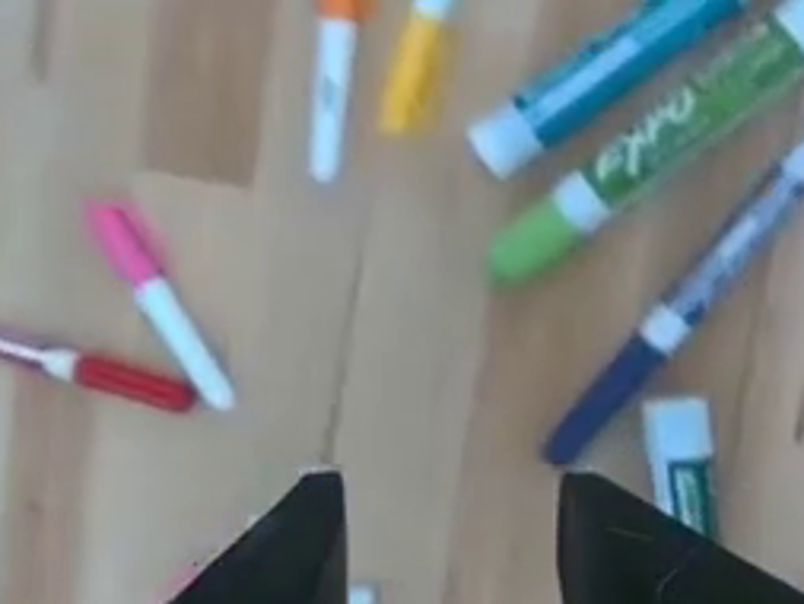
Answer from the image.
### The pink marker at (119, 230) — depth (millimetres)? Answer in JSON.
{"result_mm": 360}

